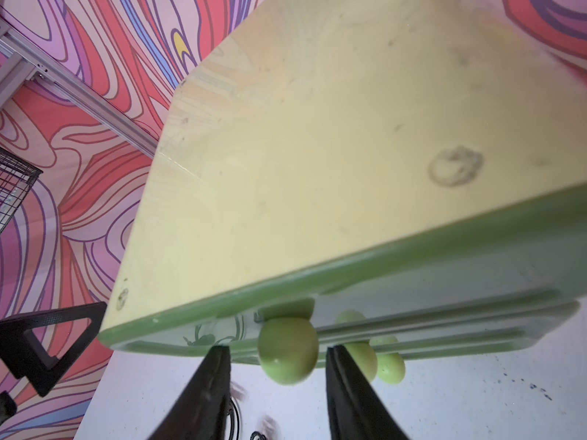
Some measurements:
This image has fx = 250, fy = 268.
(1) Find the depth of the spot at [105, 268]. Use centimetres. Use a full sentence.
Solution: Along the camera's viewing axis, the spot at [105, 268] is 55.4 centimetres out.
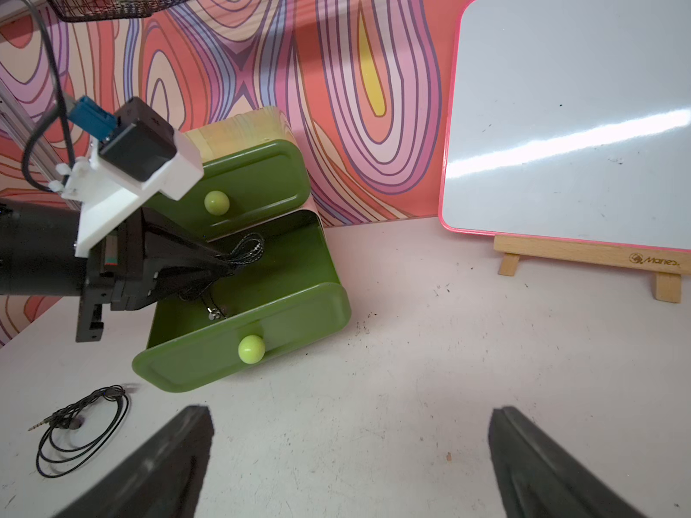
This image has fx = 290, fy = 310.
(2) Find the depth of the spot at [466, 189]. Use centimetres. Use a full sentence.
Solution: Along the camera's viewing axis, the spot at [466, 189] is 39.4 centimetres out.
